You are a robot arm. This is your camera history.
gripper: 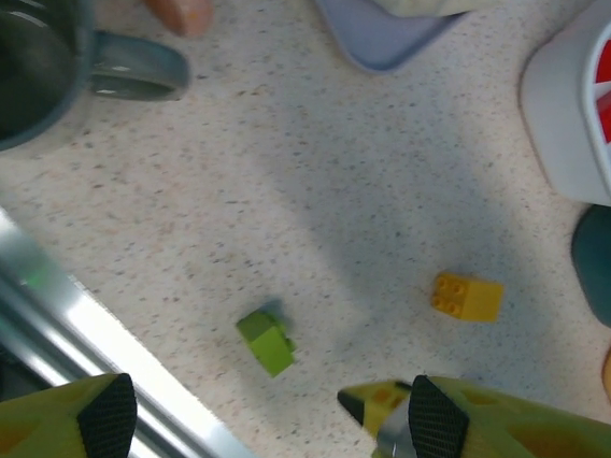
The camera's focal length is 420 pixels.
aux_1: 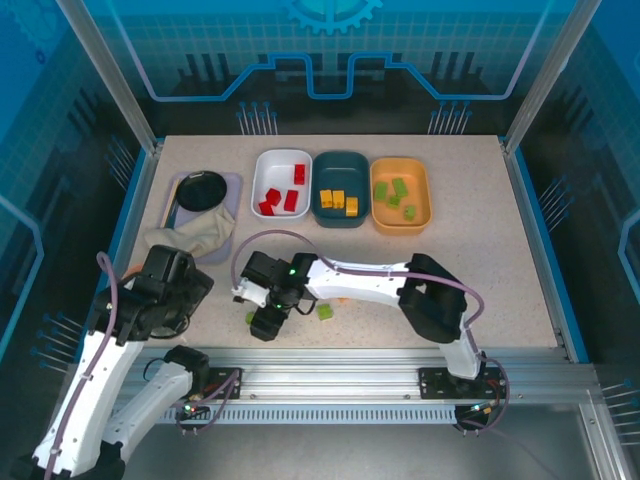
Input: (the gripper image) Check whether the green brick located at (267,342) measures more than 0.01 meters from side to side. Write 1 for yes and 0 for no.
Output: 1
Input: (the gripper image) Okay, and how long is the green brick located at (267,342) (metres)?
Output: 0.041 meters.
